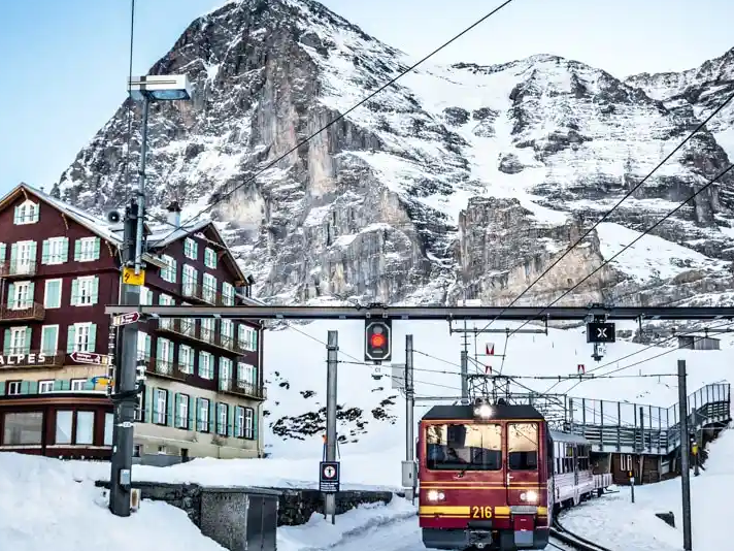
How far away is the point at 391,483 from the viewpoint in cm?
5005

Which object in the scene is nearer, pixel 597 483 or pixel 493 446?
pixel 493 446

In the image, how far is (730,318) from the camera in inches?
806

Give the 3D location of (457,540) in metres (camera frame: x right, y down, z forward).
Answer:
(2.08, 6.10, 20.89)

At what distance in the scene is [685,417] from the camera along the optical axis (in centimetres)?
2941

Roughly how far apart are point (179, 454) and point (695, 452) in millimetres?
29893

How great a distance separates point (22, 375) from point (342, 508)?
25.8 meters

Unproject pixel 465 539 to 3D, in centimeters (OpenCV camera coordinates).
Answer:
(227, 609, 2092)

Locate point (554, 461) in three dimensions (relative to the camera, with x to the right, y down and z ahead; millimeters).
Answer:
(5844, 5816, 28384)

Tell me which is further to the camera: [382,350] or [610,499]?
[610,499]

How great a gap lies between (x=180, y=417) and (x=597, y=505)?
2324cm

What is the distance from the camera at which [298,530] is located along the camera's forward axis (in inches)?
981

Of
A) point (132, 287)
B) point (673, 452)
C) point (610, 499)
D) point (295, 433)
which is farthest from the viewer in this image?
point (295, 433)

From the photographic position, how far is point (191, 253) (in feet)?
182

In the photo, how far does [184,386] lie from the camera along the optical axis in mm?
52344

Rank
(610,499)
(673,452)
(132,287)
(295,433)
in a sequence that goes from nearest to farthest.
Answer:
1. (132,287)
2. (610,499)
3. (673,452)
4. (295,433)

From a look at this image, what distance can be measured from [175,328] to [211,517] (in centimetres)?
3319

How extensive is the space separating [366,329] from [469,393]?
87.9 ft

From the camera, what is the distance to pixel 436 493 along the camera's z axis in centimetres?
2122

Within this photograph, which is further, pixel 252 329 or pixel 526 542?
pixel 252 329

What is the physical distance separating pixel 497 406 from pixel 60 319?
34235 mm

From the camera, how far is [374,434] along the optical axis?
73.6 m

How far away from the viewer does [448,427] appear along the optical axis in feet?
71.9
